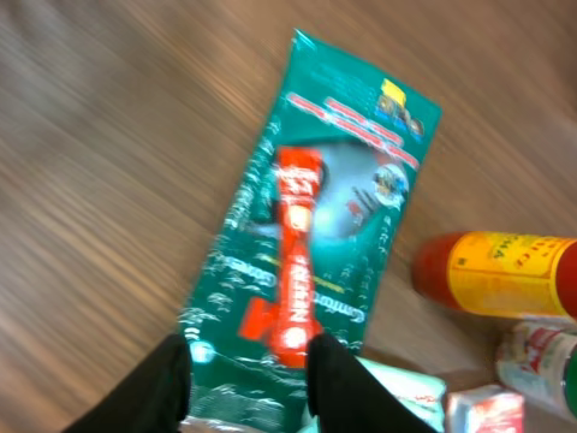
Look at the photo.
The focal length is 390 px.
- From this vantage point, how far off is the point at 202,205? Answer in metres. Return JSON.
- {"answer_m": 0.28}
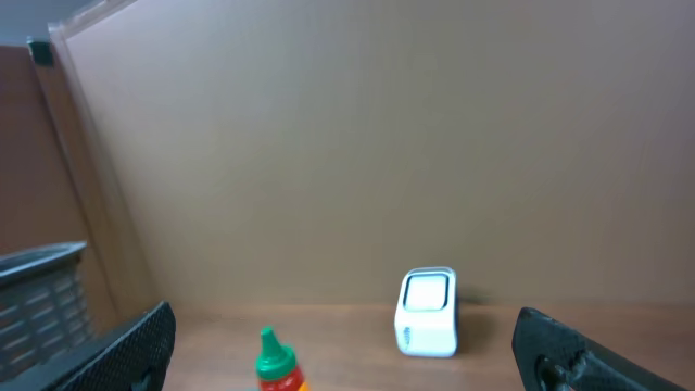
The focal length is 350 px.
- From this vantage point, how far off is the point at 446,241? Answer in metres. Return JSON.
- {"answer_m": 0.63}
